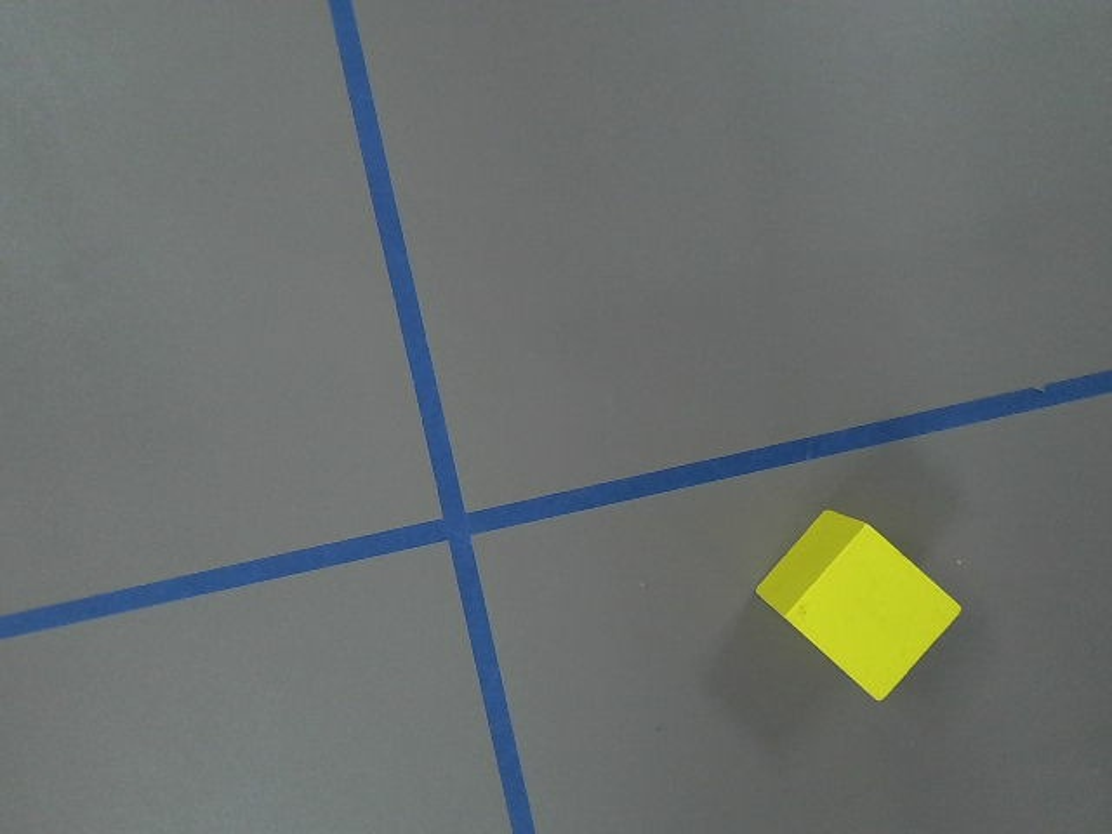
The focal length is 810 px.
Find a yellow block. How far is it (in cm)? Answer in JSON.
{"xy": [843, 586], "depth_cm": 31.1}
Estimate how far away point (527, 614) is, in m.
0.359
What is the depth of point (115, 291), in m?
0.353
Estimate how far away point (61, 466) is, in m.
0.355
